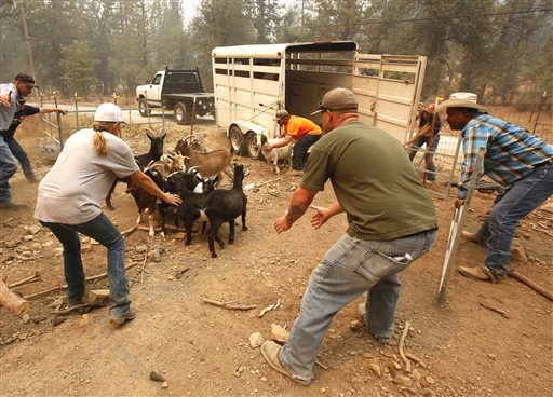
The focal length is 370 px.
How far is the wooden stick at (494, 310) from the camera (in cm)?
386.7
